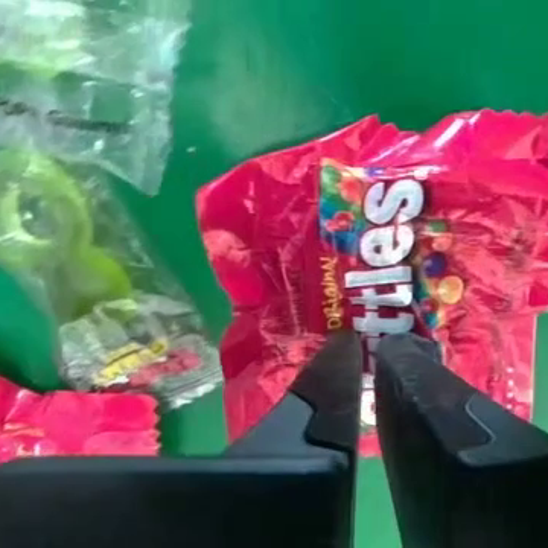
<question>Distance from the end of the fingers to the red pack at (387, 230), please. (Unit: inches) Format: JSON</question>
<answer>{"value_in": 1.1}</answer>
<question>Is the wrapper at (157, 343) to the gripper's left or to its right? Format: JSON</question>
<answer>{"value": "left"}</answer>
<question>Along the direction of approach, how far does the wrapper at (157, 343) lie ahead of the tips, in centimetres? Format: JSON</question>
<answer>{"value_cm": 1.2}</answer>
